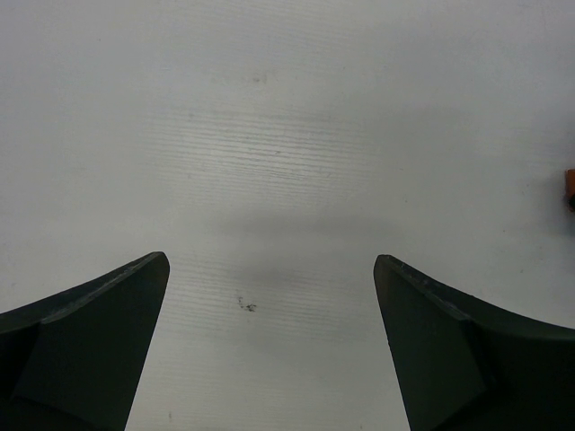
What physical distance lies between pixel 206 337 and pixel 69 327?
8.80 inches

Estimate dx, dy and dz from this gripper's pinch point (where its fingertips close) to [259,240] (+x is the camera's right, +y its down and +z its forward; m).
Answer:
(-0.015, -0.002, 0.138)

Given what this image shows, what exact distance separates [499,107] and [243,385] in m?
0.32

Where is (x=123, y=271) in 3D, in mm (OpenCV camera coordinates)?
(-54, 17, 117)

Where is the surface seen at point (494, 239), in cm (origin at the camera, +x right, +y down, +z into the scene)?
(17.8, 1.5, 29.4)

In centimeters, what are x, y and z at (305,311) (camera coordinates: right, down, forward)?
(1.9, 7.5, 29.3)

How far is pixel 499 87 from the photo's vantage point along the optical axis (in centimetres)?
28.6

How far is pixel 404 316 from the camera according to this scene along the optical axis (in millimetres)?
115

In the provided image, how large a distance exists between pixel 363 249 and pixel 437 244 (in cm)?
6.3

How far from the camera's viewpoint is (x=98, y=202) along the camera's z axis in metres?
0.28

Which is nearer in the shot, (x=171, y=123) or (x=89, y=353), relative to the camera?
(x=89, y=353)

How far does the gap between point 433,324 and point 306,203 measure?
0.20 m

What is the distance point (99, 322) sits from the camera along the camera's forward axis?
0.09 meters

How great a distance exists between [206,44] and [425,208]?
0.22m

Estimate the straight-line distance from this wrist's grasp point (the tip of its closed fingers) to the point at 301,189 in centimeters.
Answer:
14.5

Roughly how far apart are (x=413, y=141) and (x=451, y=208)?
0.06m

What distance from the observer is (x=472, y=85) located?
0.28m

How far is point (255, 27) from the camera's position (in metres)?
0.28

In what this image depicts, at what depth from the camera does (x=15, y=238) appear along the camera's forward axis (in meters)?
0.28

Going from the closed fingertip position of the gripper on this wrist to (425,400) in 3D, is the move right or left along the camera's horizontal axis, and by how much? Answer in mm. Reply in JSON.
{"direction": "right", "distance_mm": 46}

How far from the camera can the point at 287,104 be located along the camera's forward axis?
0.28 meters

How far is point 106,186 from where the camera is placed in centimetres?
28.1

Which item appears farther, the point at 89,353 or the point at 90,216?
the point at 90,216

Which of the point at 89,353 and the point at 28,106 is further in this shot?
the point at 28,106

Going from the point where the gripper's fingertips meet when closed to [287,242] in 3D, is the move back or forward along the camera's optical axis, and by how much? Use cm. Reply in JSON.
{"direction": "forward", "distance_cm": 13.9}
